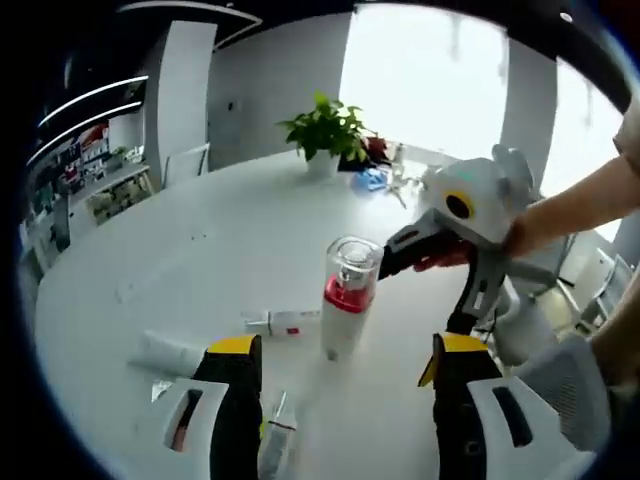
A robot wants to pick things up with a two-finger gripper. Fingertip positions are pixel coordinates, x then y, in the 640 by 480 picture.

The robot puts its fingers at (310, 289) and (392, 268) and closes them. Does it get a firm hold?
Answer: Yes

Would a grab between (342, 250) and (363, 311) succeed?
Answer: Yes

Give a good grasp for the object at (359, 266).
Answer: [[304, 281], [397, 274]]

